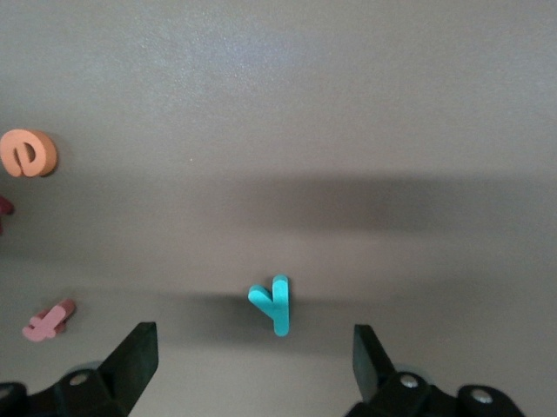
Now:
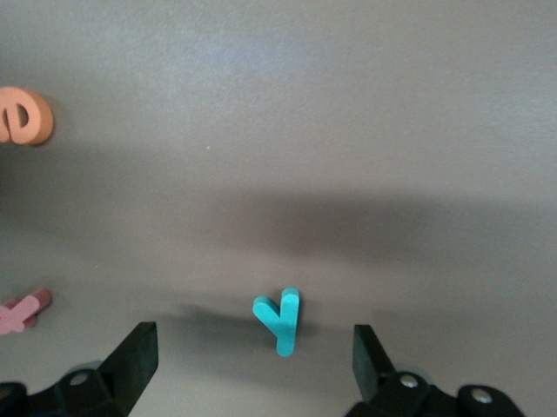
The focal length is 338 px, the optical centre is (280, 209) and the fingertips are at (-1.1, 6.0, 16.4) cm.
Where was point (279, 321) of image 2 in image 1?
[273, 306]
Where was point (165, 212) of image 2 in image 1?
[162, 220]
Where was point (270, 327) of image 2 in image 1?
[266, 311]
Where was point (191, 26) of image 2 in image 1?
[162, 56]
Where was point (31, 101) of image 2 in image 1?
[36, 138]
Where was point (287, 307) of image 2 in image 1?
[279, 293]
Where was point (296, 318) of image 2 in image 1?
[288, 303]
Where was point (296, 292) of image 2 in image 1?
[286, 278]
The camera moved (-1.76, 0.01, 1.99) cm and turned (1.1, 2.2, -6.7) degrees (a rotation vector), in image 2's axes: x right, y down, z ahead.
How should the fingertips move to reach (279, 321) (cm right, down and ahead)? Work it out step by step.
In image 1: (273, 306)
Lens distortion: small
Without the rotation = (273, 306) rotated by (-1.1, -2.2, 6.7) degrees = (248, 311)
Shift in x = 248 - 279 = -31 px
Pixels from centre = 248 - 280 = -32 px
Depth = (focal length * move right - pixels from centre * move ahead) / shift = (338 * (-1.76) - (-32) * 1.99) / (-31) = (-594.88 - (-63.68)) / (-31) = -531.2 / (-31) = 17.1 cm
Right of the camera = (x - centre x) * depth / focal length = (279 - 280) * 17.1 / 338 = -0.1 cm
Down from the camera = (y - centre y) * depth / focal length = (321 - 209) * 17.1 / 338 = 5.7 cm
From the fingertips = (right, down, depth) - fingertips = (-0.1, 5.7, 17.1) - (-1.1, 6.0, 16.4) = (1.0, -0.3, 0.7) cm
Between the fingers? maybe
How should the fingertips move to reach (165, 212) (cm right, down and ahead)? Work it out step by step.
In image 1: (162, 220)
Lens distortion: small
Without the rotation = (162, 220) rotated by (-1.1, -2.2, 6.7) degrees = (146, 212)
Shift in x = 146 - 165 = -19 px
Pixels from centre = 146 - 280 = -134 px
Depth = (focal length * move right - pixels from centre * move ahead) / shift = (338 * (-1.76) - (-134) * 1.99) / (-19) = (-594.88 - (-266.66)) / (-19) = -328.22 / (-19) = 17.3 cm
Right of the camera = (x - centre x) * depth / focal length = (165 - 280) * 17.3 / 338 = -5.9 cm
Down from the camera = (y - centre y) * depth / focal length = (212 - 209) * 17.3 / 338 = 0.2 cm
From the fingertips = (right, down, depth) - fingertips = (-5.9, 0.2, 17.3) - (-1.1, 6.0, 16.4) = (-4.8, -5.8, 0.9) cm
Between the fingers? no
